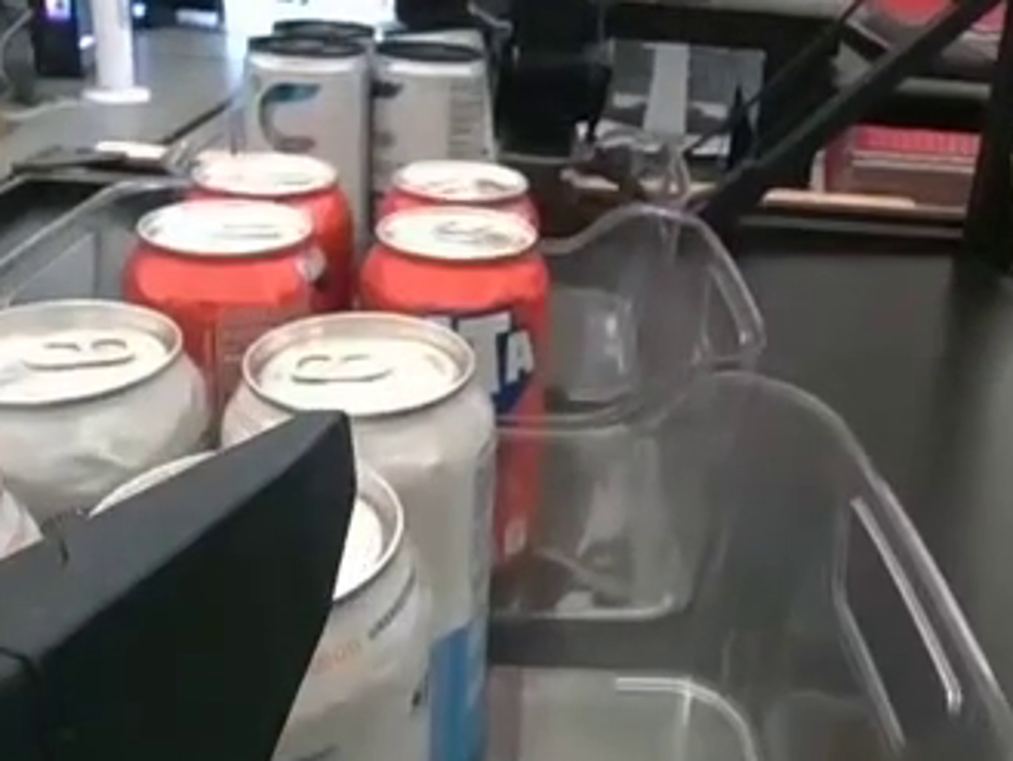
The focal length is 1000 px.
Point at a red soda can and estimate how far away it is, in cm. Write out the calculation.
Location: (466, 183)
Endpoints: (393, 187), (528, 193)
Apparent size = √((528 − 393)² + (193 − 187)²) = 135 px
Physical size ≈ 5.0 cm
Distance = focal length × physical size ÷ apparent size = 1000 × 5.0 ÷ 135 = 37.0 cm
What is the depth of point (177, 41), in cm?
444.6
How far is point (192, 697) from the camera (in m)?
0.075
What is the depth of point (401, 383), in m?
0.230
